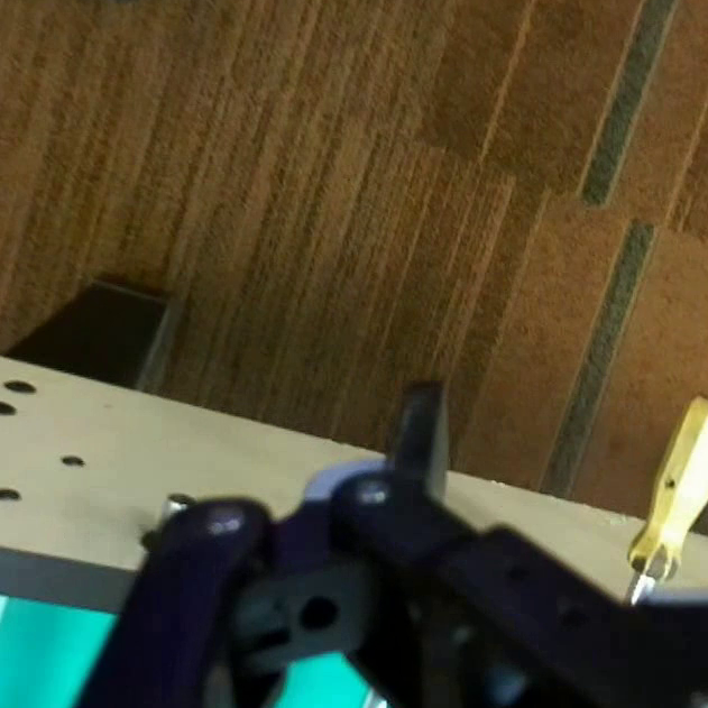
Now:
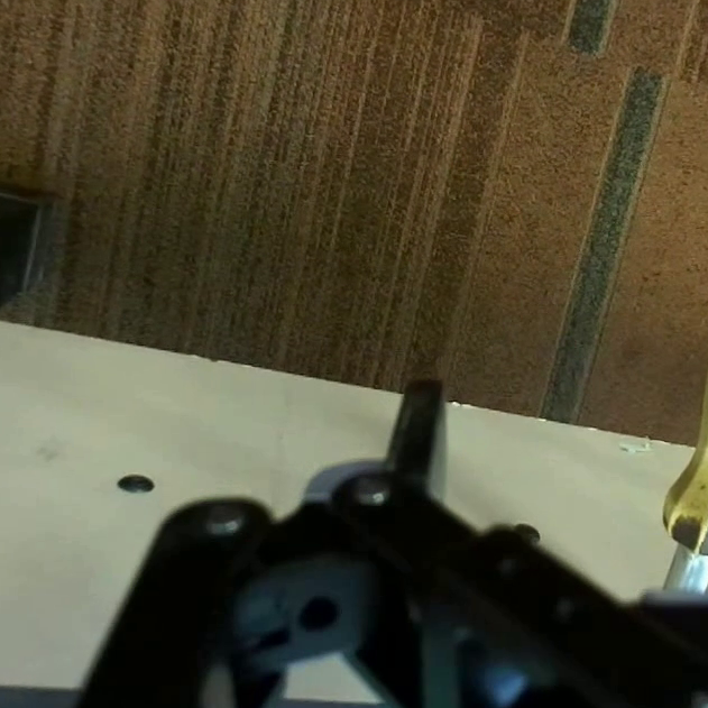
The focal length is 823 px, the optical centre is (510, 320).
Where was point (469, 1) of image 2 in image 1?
[506, 163]
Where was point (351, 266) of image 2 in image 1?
[396, 362]
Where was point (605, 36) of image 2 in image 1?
[610, 194]
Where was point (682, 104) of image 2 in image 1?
[669, 248]
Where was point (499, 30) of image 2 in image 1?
[528, 186]
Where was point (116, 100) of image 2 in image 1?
[229, 225]
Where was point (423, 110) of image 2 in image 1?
[463, 243]
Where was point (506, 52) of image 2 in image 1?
[532, 202]
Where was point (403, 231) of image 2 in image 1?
[439, 336]
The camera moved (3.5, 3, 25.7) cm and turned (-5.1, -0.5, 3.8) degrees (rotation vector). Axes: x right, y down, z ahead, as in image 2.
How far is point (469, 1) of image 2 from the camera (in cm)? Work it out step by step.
Match in image 1: (506, 163)
Lens distortion: small
Corrected for the turn = (506, 163) rotated by (5.1, 0.5, -3.8) degrees = (500, 86)
Disparity in y = 86 - 1 = 85 px
Pixels from centre = 86 - 320 = -234 px
Depth = (focal length * move down - pixels from centre * move ahead) / disparity = (823 * 3 - (-234) * 25.7) / 85 = (2469 - (-6013.8)) / 85 = 8482.8 / 85 = 99.8 cm
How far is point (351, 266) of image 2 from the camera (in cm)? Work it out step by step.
Match in image 1: (396, 362)
Lens distortion: small
Corrected for the turn = (396, 362) rotated by (5.1, 0.5, -3.8) degrees = (404, 296)
Disparity in x = 404 - 351 = 53 px
Pixels from centre = 404 - 510 = -106 px
Depth = (focal length * move right - pixels from centre * move ahead) / disparity = (823 * 3.5 - (-106) * 25.7) / 53 = (2880.5 - (-2724.2)) / 53 = 5604.7 / 53 = 105.7 cm
